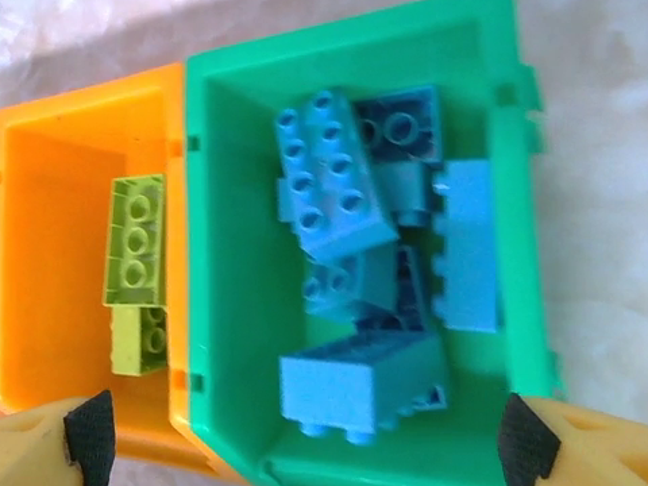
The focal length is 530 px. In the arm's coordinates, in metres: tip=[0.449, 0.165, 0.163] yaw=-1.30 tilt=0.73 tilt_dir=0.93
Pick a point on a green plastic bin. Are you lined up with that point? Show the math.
Green plastic bin: pixel (223, 285)
Spot straight below the gripper: (474, 339)
Error right in the image ≈ -0.078 m
Error up in the image ≈ 0.024 m
Image right, in the arm's axes = (cos(yaw), sin(yaw)) = (cos(-1.30), sin(-1.30)) = (0.267, -0.964)
Image up, in the arm's axes = (-sin(yaw), cos(yaw)) = (0.964, 0.267)
Move = error right × image right + error up × image up = -0.078 × (0.267, -0.964) + 0.024 × (0.964, 0.267) = (0.002, 0.082) m
Target = tip + move = (0.449, 0.165) + (0.002, 0.082) = (0.451, 0.247) m
Length of the move = √(0.002² + 0.082²) = 0.082 m
Lined up (within 0.02 m)? 0.082 ≥ 0.02, so no
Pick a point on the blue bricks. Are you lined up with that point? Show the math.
Blue bricks: pixel (335, 184)
Spot straight below the gripper: (474, 339)
Error right in the image ≈ -0.036 m
Error up in the image ≈ 0.061 m
Image right, in the arm's axes = (cos(yaw), sin(yaw)) = (cos(-1.30), sin(-1.30)) = (0.267, -0.964)
Image up, in the arm's axes = (-sin(yaw), cos(yaw)) = (0.964, 0.267)
Move = error right × image right + error up × image up = -0.036 × (0.267, -0.964) + 0.061 × (0.964, 0.267) = (0.049, 0.051) m
Target = tip + move = (0.449, 0.165) + (0.049, 0.051) = (0.498, 0.216) m
Length of the move = √(0.049² + 0.051²) = 0.071 m
Lined up (within 0.02 m)? 0.071 ≥ 0.02, so no
